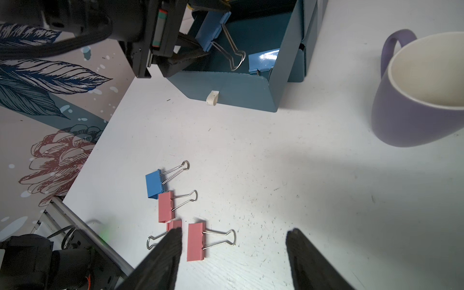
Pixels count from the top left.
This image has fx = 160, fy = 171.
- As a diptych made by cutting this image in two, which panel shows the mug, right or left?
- right
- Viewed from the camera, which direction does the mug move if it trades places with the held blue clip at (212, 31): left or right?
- left
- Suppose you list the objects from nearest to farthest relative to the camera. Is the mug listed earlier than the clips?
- yes
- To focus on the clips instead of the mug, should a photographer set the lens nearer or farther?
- farther
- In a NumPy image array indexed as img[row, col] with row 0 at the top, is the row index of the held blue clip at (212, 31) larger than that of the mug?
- no
